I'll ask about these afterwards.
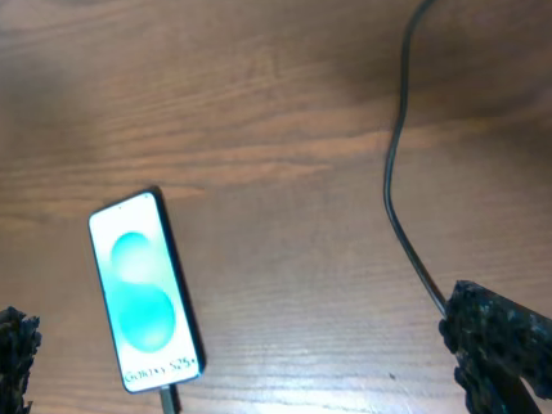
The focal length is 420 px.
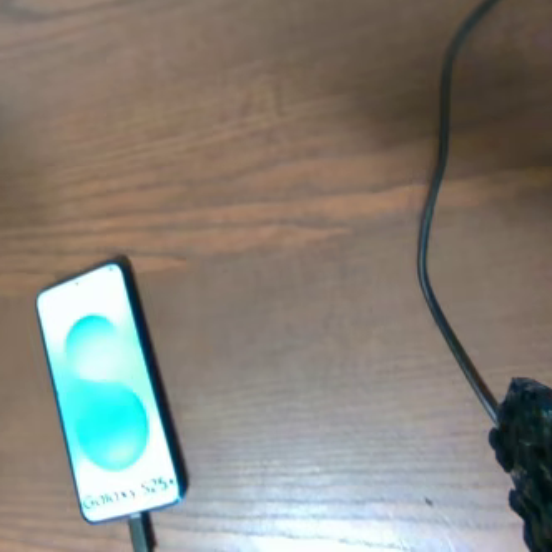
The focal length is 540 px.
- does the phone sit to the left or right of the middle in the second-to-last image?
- left
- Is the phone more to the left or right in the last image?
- left
